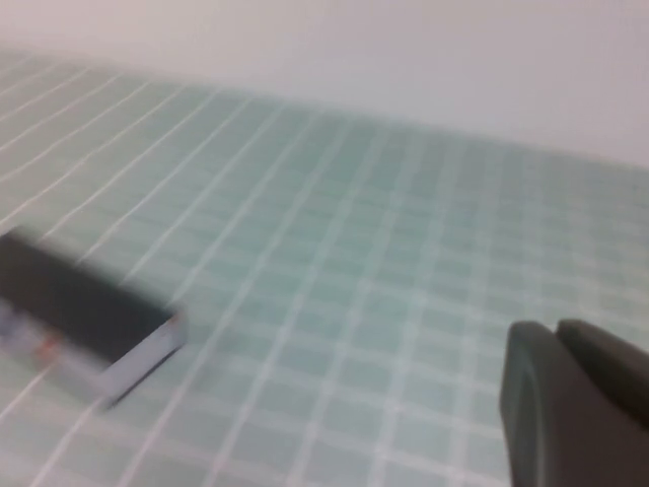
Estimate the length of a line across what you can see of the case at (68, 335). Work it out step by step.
Physical span ≈ 8.0 cm
Opposite edges: (50, 374), (99, 272)
Apparent span = √((99 - 50)² + (374 - 272)²) = 113 px
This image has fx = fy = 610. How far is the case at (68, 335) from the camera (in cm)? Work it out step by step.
Depth = focal length · physical span / apparent span = 610 · 8.0 / 113 = 43.2 cm
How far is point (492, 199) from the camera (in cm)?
68.9
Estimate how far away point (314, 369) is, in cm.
45.6
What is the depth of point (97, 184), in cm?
64.8
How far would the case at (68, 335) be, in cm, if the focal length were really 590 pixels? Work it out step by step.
Depth = focal length · physical span / apparent span = 590 · 8.0 / 113 = 41.8 cm
